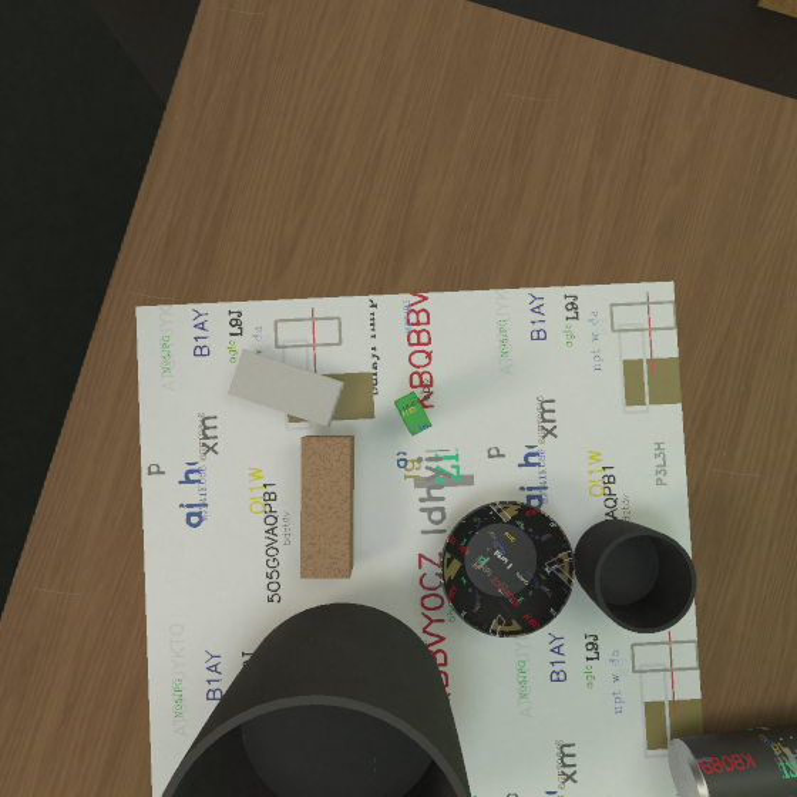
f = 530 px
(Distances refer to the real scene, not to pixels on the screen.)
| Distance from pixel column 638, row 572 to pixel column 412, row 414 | 23cm |
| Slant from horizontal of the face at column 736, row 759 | 55 degrees |
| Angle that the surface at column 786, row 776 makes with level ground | 26 degrees |
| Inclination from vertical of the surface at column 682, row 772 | 0 degrees |
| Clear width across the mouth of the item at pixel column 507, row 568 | 10cm |
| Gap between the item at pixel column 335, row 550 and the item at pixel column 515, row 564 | 7cm |
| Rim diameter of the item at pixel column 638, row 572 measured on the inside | 7cm |
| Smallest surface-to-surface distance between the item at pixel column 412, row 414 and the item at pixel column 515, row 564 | 7cm |
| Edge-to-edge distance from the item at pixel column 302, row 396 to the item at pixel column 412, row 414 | 4cm |
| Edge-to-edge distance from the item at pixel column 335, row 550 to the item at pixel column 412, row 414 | 4cm |
